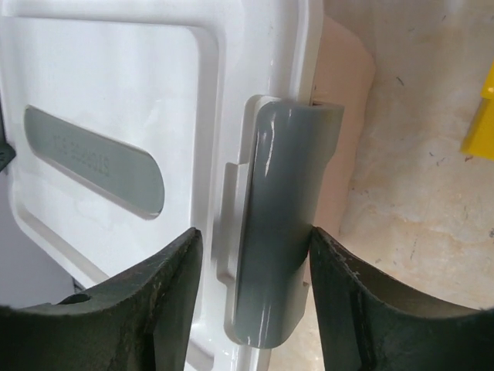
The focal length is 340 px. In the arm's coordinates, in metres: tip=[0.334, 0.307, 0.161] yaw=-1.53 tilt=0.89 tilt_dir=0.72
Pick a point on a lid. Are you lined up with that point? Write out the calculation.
Lid: pixel (135, 79)
Going straight down, the gripper lands at: (255, 233)
Offset right in the image ≈ -0.059 m
Offset up in the image ≈ 0.068 m
Image right, in the arm's axes = (cos(yaw), sin(yaw)) = (cos(-1.53), sin(-1.53)) = (0.041, -0.999)
Image up, in the arm's axes = (-sin(yaw), cos(yaw)) = (0.999, 0.041)
Move = offset right · image right + offset up · image up = -0.059 · (0.041, -0.999) + 0.068 · (0.999, 0.041) = (0.066, 0.062) m
Goal = tip + move = (0.334, 0.307) + (0.066, 0.062) = (0.400, 0.369) m
Length of the move = √(0.066² + 0.062²) = 0.091 m
Lined up (within 0.02 m)? 0.091 ≥ 0.02, so no
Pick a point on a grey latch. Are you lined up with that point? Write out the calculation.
Grey latch: pixel (296, 127)
Going straight down, the gripper lands at: (255, 233)
Offset right in the image ≈ 0.027 m
Offset up in the image ≈ 0.048 m
Image right, in the arm's axes = (cos(yaw), sin(yaw)) = (cos(-1.53), sin(-1.53)) = (0.041, -0.999)
Image up, in the arm's axes = (-sin(yaw), cos(yaw)) = (0.999, 0.041)
Move = offset right · image right + offset up · image up = 0.027 · (0.041, -0.999) + 0.048 · (0.999, 0.041) = (0.049, -0.025) m
Goal = tip + move = (0.334, 0.307) + (0.049, -0.025) = (0.383, 0.282) m
Length of the move = √(0.049² + (-0.025)²) = 0.055 m
Lined up (within 0.02 m)? 0.055 ≥ 0.02, so no
